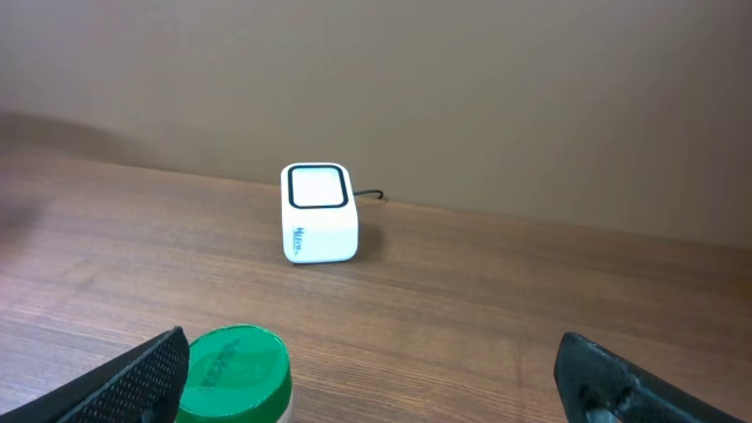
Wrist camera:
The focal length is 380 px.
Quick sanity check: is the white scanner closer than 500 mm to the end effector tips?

Yes.

